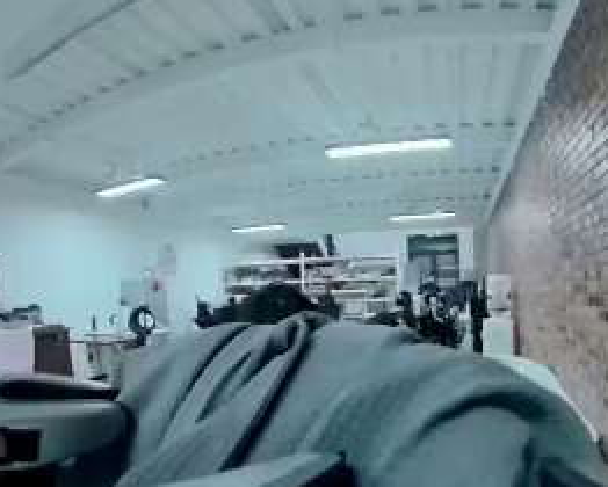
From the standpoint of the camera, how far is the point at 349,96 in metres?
3.290

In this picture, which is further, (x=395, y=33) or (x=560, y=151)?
(x=395, y=33)

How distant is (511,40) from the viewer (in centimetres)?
189.4

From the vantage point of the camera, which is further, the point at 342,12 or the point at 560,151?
the point at 342,12

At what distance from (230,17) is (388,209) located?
3076 millimetres

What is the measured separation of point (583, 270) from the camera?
131.2 cm

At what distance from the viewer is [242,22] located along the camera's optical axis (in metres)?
2.364

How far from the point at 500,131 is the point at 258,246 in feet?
12.128

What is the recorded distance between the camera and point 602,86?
3.386 feet

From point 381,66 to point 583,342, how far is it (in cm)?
258.5

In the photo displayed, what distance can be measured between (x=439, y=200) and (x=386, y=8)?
2.795 meters

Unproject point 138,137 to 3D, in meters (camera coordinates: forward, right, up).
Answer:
(4.056, -1.894, 1.173)

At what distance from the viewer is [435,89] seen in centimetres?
300.1

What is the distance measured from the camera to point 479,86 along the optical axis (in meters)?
2.850

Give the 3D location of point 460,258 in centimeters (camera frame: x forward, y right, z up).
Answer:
(433.0, 206.0, -17.5)

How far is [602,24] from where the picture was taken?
3.144ft

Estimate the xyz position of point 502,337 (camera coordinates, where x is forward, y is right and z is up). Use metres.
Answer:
(2.964, 1.920, -0.932)

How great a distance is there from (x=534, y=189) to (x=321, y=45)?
1.914 m

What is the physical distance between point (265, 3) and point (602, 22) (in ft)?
6.463

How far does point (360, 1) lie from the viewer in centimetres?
210.6

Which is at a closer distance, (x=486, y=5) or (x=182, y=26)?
(x=486, y=5)
